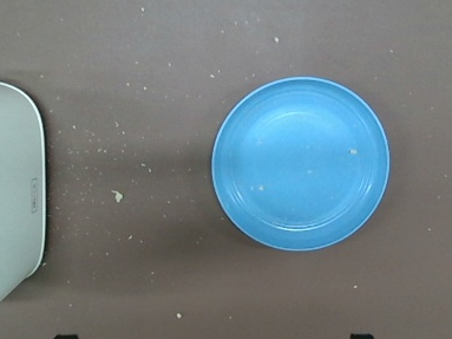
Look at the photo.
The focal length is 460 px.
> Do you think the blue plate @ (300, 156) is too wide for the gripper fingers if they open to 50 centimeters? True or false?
false
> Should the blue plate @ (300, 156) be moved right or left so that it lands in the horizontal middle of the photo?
left
